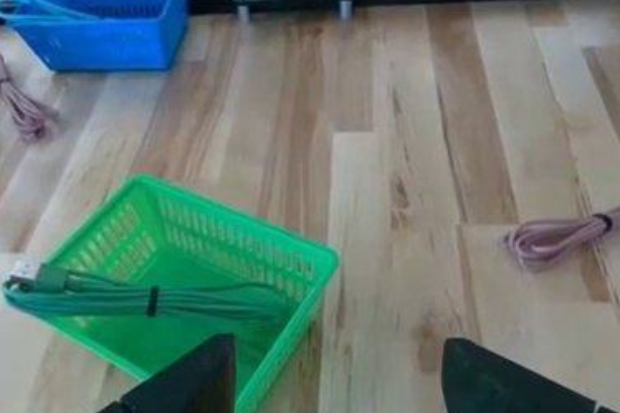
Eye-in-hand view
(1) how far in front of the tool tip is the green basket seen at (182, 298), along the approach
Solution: Close to 0.188 m.
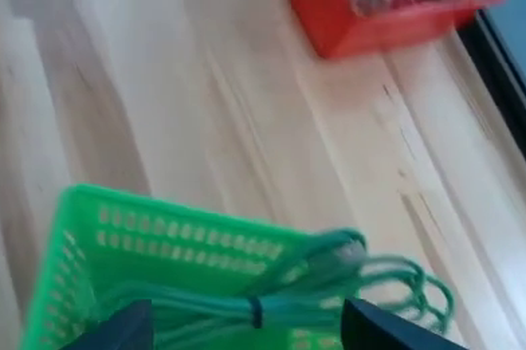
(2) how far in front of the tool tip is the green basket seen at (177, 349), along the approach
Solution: Close to 0.078 m.
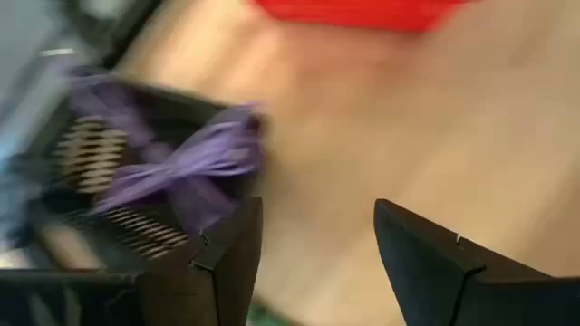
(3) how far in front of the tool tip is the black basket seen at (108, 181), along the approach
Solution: Close to 0.127 m.
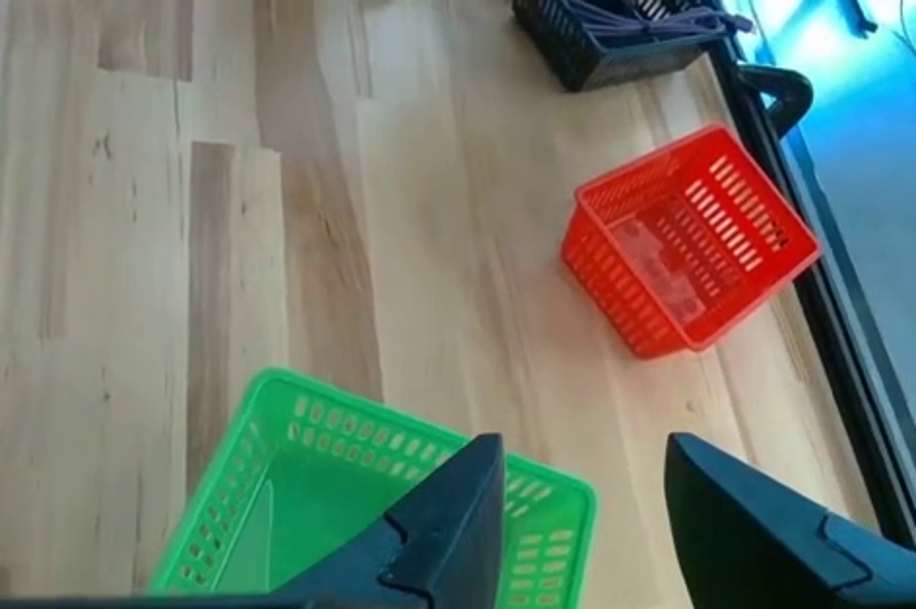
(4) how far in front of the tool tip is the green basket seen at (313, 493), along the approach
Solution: Close to 0.145 m.
